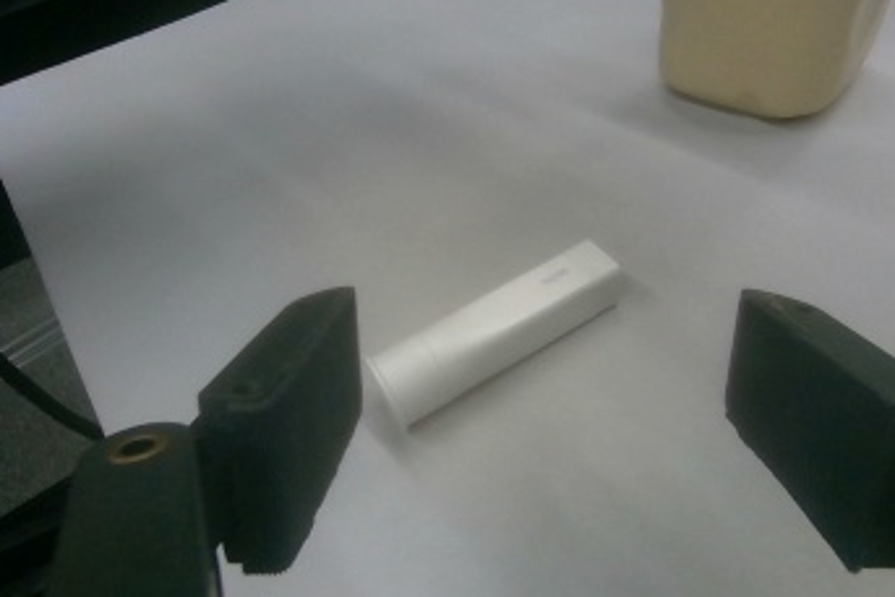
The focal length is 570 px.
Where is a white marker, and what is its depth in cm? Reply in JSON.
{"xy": [494, 329], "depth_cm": 17.9}
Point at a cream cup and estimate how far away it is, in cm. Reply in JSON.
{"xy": [776, 37], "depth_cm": 23.2}
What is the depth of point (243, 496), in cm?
6.8
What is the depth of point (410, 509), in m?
0.166
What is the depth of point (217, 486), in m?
0.067
